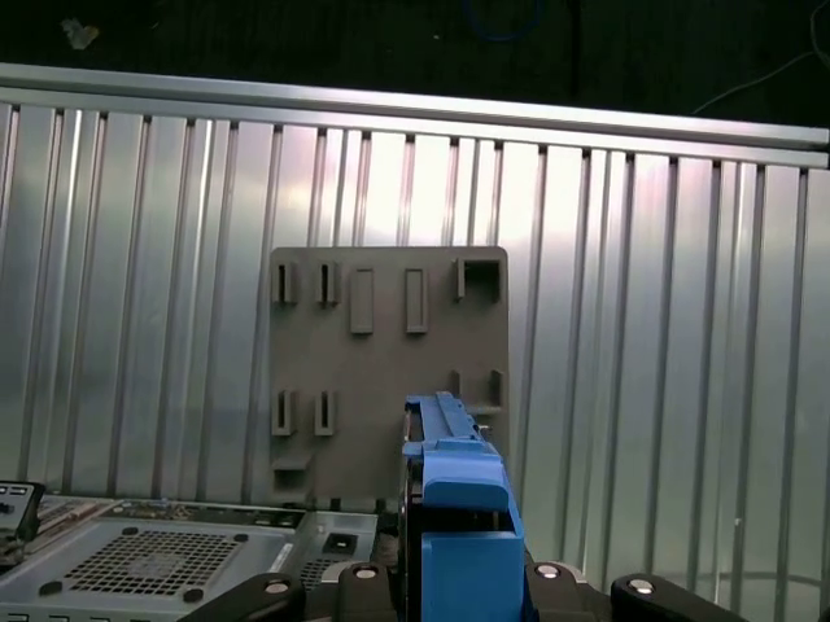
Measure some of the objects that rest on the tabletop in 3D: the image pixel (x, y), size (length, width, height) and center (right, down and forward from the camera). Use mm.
gray plastic board: [355, 333], [213, 200, 44], [-21, 52, 428] mm

